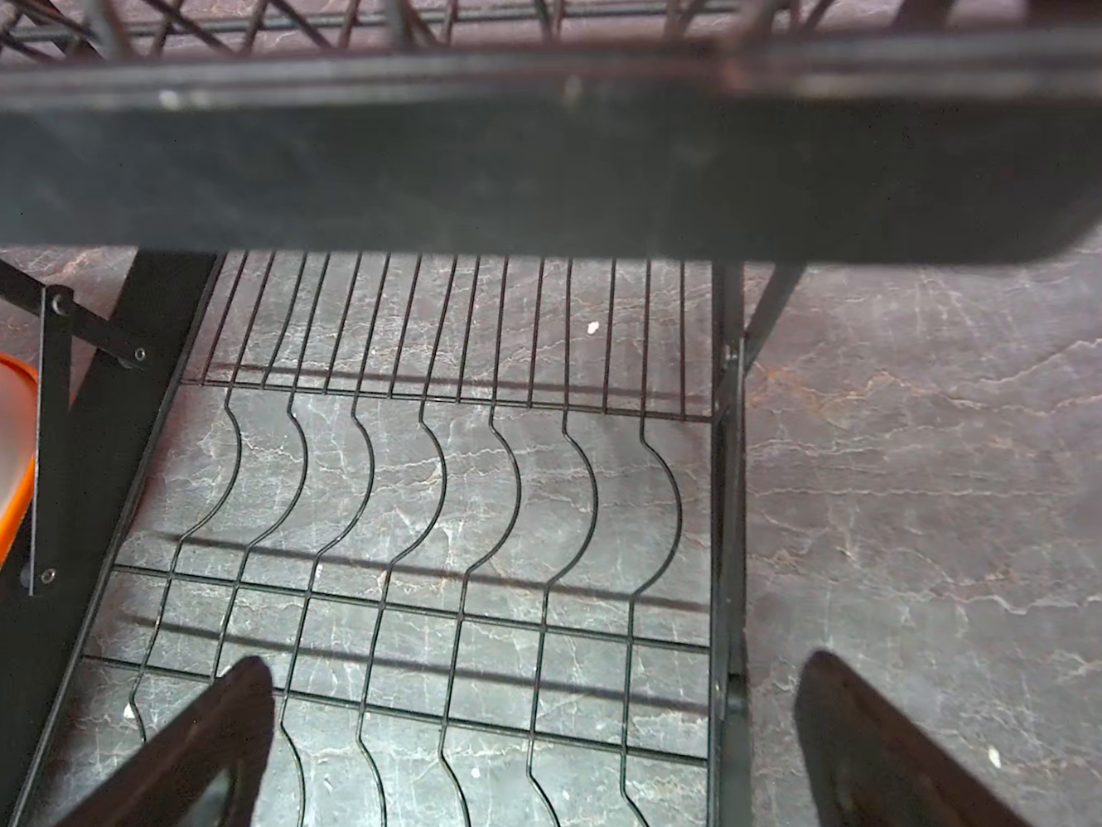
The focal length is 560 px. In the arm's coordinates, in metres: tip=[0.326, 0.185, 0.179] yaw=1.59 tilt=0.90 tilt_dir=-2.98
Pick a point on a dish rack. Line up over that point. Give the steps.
Dish rack: pixel (235, 72)
Going straight down, the gripper lands at: (591, 669)
Gap right in the image ≈ -0.006 m
Gap up in the image ≈ 0.039 m
Image right, in the arm's axes = (cos(yaw), sin(yaw)) = (cos(1.59), sin(1.59)) = (-0.019, 1.000)
Image up, in the arm's axes = (-sin(yaw), cos(yaw)) = (-1.000, -0.019)
Move = gap right × image right + gap up × image up = -0.006 × (-0.019, 1.000) + 0.039 × (-1.000, -0.019) = (-0.039, -0.007) m
New position = tip + move = (0.326, 0.185) + (-0.039, -0.007) = (0.287, 0.178) m
Distance to move = √((-0.039)² + (-0.007)²) = 0.040 m
Already lined up (within 0.02 m)? 0.040 ≥ 0.02, so no
